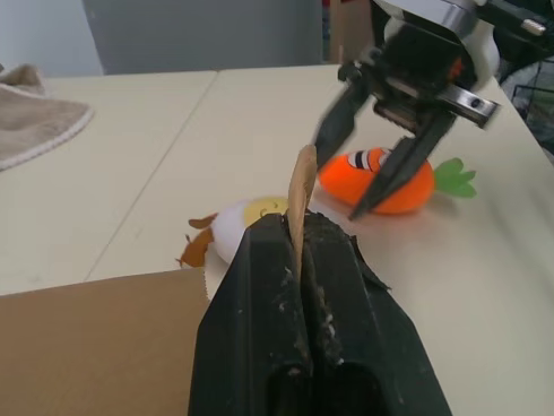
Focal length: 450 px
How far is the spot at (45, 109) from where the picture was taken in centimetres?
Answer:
Along the camera's viewing axis, the spot at (45, 109) is 63.2cm out.
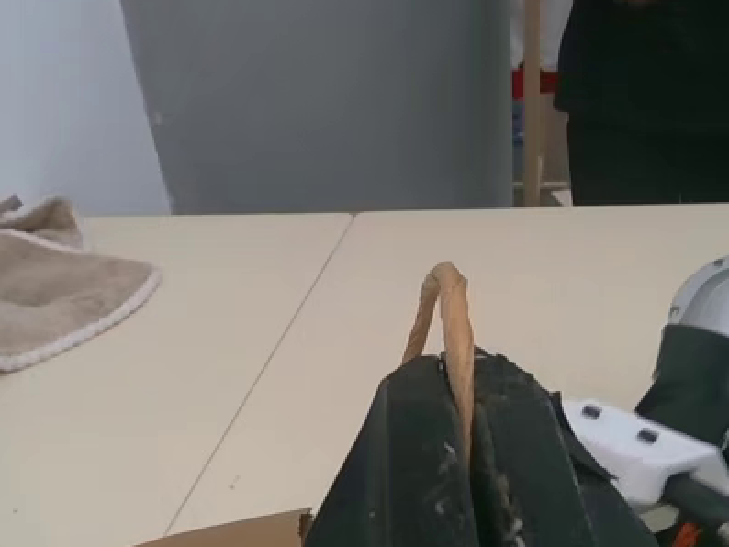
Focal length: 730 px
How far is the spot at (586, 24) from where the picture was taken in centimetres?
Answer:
Along the camera's viewing axis, the spot at (586, 24) is 88.3cm out.
